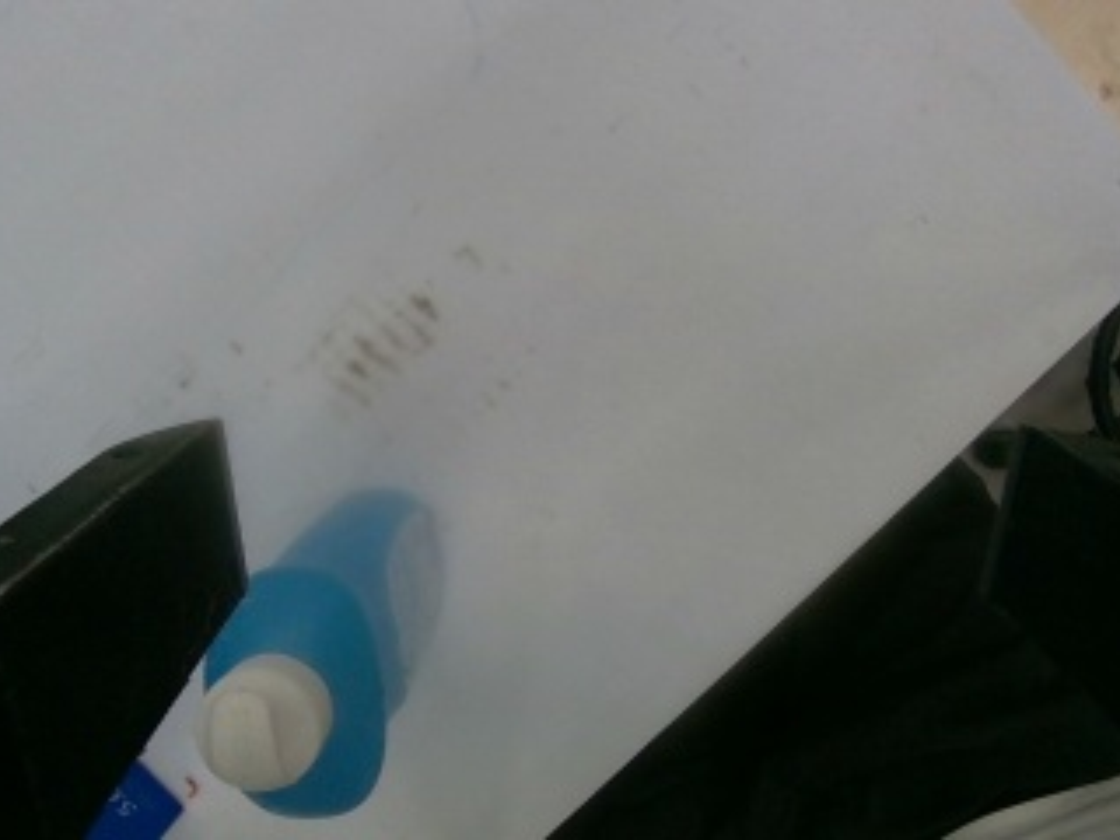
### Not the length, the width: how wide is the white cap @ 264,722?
0.032 metres

